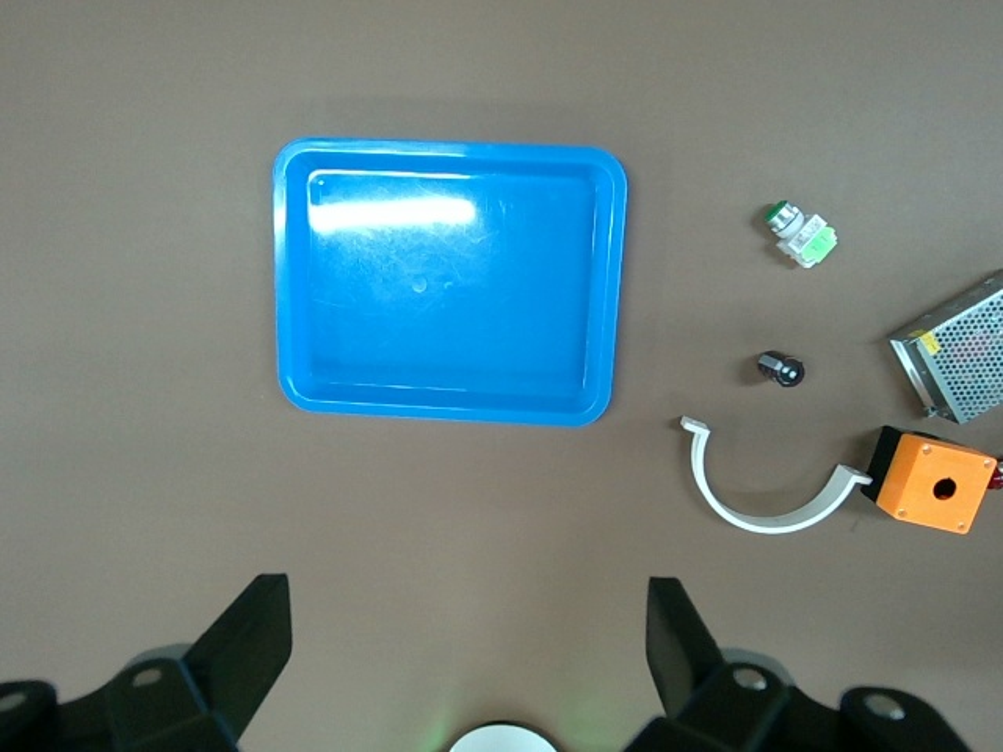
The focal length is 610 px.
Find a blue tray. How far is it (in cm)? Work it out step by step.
Pixel: (447, 273)
Edge pixels: (276, 276), (617, 287)
Size in pixels = sqrt((617 - 276)^2 + (287 - 276)^2) = 341 px
True size: about 32.9 cm
Depth = focal length * true size / size in pixels = 610 * 32.9 / 341 = 58.9 cm
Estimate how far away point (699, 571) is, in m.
0.656
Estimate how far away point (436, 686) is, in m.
0.699
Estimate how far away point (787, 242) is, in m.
0.560
